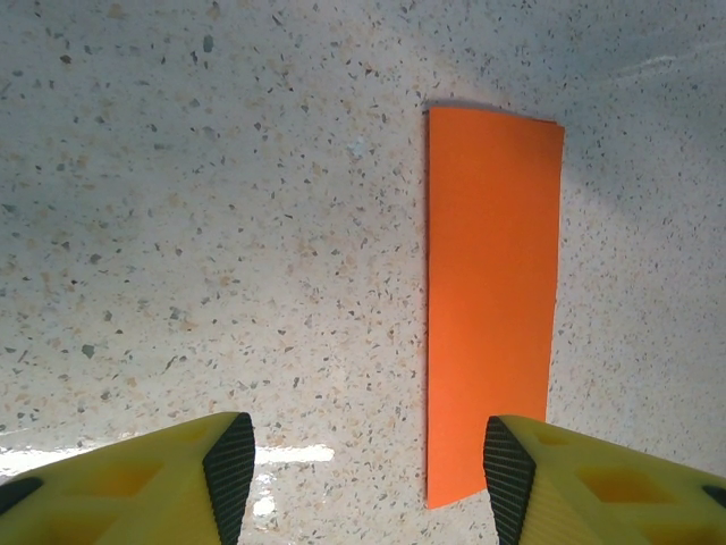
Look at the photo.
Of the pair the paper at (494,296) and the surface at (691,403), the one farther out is the surface at (691,403).
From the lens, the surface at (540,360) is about 255 mm away.
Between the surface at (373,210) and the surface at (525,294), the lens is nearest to the surface at (373,210).
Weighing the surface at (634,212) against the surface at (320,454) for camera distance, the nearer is the surface at (320,454).
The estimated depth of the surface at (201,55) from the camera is 143 mm.
